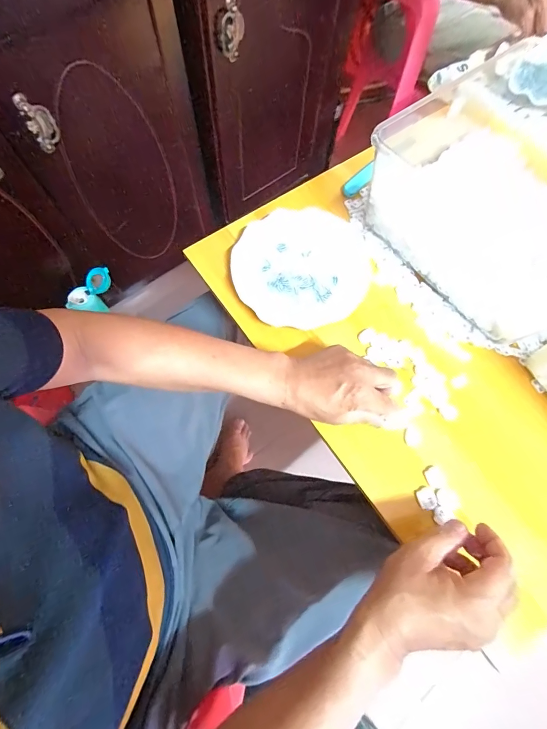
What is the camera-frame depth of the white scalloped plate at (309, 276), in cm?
47.6
